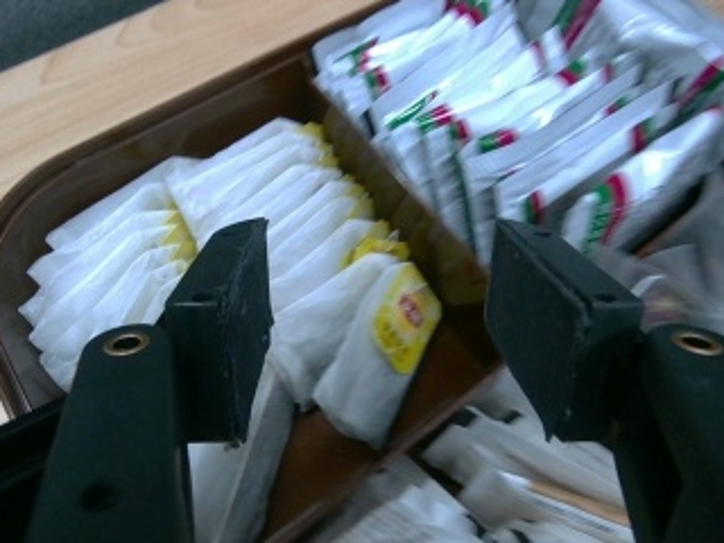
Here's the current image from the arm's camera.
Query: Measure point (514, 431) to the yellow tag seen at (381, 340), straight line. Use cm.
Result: 5
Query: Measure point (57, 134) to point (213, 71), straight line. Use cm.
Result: 8
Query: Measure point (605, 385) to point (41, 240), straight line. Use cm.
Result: 16
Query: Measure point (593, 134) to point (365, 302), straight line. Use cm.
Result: 9
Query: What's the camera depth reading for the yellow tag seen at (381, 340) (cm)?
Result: 16
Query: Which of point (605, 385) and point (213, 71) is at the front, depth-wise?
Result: point (605, 385)
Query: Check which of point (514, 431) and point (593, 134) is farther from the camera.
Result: point (593, 134)
